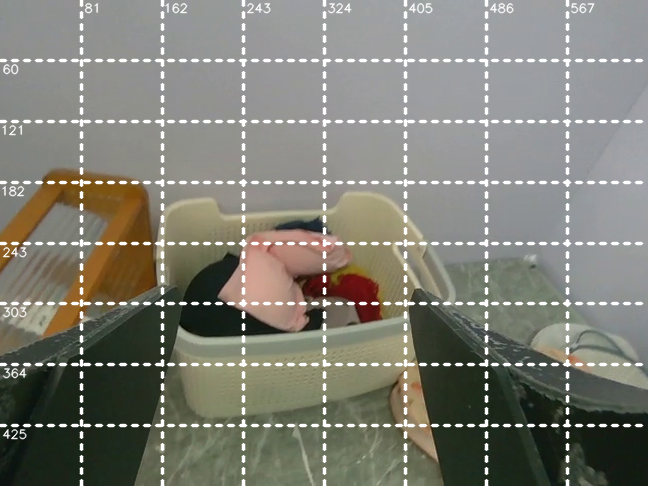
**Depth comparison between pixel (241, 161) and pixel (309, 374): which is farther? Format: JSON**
{"answer": "pixel (241, 161)"}

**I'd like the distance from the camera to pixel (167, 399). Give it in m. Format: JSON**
{"answer_m": 0.602}

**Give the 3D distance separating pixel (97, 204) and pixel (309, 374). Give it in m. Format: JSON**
{"answer_m": 0.319}

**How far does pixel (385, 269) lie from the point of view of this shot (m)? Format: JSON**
{"answer_m": 0.737}

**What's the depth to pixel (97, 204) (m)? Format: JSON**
{"answer_m": 0.453}

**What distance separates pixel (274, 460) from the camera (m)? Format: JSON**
{"answer_m": 0.566}

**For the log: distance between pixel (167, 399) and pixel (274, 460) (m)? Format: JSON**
{"answer_m": 0.172}

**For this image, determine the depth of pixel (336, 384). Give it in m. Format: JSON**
{"answer_m": 0.599}

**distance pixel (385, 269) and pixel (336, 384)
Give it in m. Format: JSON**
{"answer_m": 0.220}

